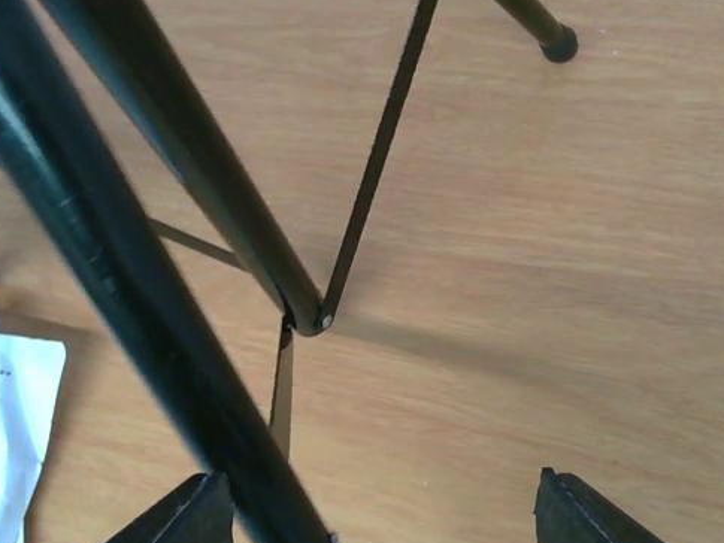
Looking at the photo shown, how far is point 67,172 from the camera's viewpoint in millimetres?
75

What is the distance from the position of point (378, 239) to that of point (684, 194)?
0.483 ft

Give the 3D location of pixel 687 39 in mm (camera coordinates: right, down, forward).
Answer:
(177, -126, 317)

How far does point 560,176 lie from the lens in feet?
0.96

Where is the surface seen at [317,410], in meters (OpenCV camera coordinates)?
(-0.020, 0.062, 0.259)

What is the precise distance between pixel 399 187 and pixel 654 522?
19.2 cm

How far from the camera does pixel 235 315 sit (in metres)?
0.29

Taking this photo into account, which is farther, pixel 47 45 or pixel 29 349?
pixel 29 349

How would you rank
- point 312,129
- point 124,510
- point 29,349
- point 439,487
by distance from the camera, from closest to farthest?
point 439,487, point 124,510, point 29,349, point 312,129

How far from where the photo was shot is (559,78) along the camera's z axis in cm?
32.3

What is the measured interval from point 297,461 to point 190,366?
0.18 meters

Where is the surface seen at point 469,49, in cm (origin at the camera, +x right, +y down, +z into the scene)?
(6.3, -13.0, 34.7)

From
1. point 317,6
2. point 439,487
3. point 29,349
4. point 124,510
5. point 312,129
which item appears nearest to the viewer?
point 439,487

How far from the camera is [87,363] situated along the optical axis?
0.30 metres

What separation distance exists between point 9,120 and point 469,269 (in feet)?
0.74

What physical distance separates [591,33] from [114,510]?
34.9cm

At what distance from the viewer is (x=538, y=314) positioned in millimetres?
259

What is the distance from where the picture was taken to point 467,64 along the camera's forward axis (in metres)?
0.34

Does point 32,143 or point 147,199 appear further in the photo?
point 147,199

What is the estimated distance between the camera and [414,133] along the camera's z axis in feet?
1.07

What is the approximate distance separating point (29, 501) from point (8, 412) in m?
0.04

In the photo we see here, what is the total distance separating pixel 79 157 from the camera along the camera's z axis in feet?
0.25

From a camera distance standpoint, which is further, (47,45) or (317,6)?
(317,6)
